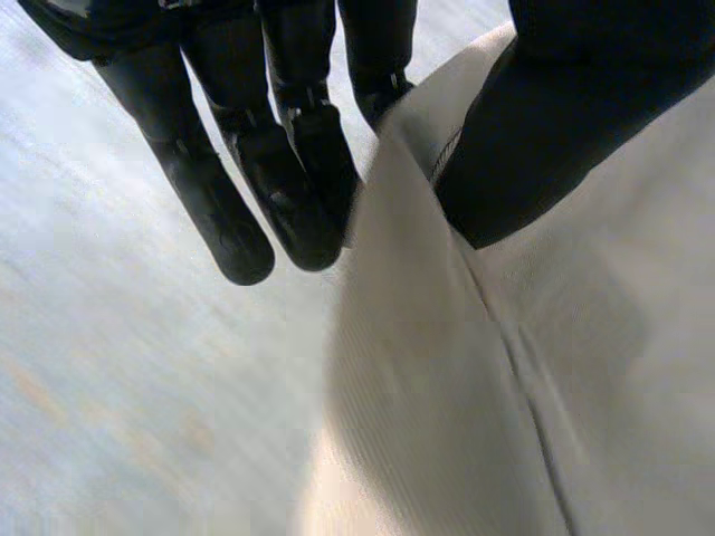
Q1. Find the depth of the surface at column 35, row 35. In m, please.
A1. 0.718

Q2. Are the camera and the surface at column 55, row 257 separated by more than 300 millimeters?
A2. Yes.

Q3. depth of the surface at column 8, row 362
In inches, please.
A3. 21.2

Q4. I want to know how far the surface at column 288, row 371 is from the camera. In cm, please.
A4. 54.0

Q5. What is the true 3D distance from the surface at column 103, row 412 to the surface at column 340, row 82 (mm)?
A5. 573

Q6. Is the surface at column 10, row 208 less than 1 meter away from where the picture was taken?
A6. Yes.

